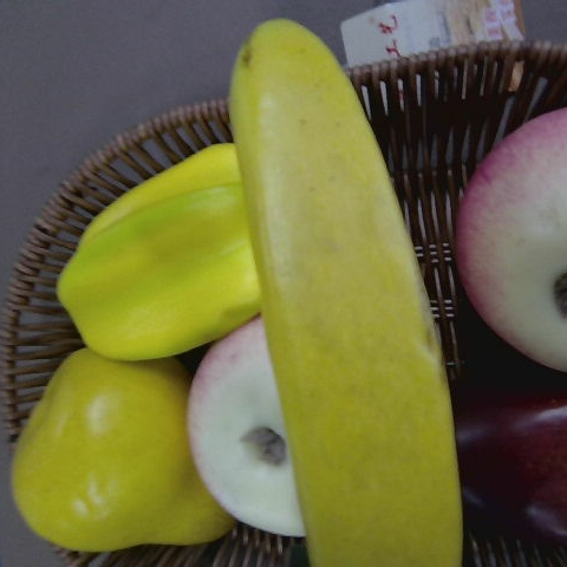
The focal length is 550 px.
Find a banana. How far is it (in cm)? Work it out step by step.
Location: (356, 353)
Edge pixels: (262, 312), (421, 281)
Apparent span = √((421 - 262)² + (312 - 281)²) = 162 px
Actual span ≈ 3.7 cm
Distance = focal length · actual span / apparent span = 550 · 3.7 / 162 = 12.6 cm
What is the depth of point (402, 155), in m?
0.215
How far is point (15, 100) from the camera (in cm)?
26.4
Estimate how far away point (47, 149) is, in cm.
26.4
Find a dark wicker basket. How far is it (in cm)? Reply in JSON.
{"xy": [440, 106], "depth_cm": 19.8}
